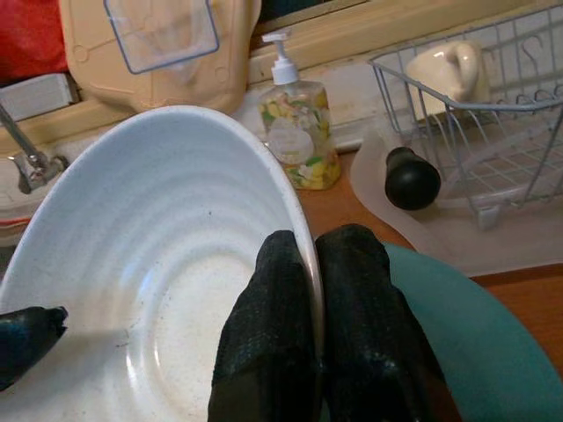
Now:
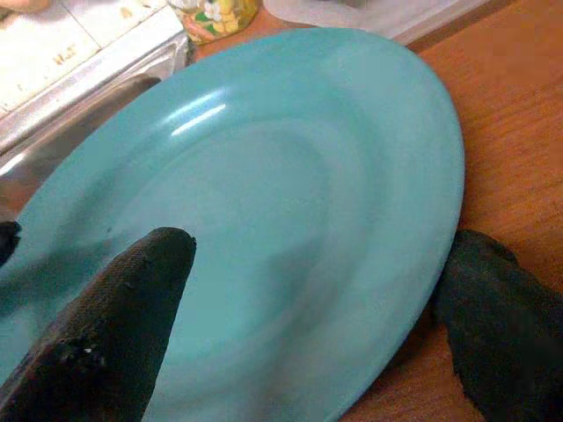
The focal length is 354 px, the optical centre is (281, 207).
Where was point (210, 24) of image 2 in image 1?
[300, 178]
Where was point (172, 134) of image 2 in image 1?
hidden
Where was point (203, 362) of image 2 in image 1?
out of view
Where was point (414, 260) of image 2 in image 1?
out of view
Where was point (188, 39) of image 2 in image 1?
hidden
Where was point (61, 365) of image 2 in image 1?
on the gripper
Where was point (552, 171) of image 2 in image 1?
out of view
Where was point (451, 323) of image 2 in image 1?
on the gripper
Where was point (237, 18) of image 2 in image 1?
[323, 181]
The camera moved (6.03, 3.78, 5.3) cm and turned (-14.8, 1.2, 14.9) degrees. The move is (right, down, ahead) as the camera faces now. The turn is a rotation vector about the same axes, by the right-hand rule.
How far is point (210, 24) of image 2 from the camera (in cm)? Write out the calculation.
Same point in image 1: (300, 178)
Lens distortion: small
Without the rotation = (300, 178) rotated by (14.8, -1.2, -14.9) degrees = (273, 80)
Disparity in x = 273 - 210 = 63 px
Pixels from centre = 273 - 281 = -8 px
Depth = (focal length * move right - pixels from centre * move ahead) / disparity = (354 * 6.03 - (-8) * 5.3) / 63 = (2134.62 - (-42.4)) / 63 = 2177.02 / 63 = 34.6 cm
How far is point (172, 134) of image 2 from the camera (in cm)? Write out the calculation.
Same point in image 1: hidden, so can't triangulate
Depth ~ 21.8 cm
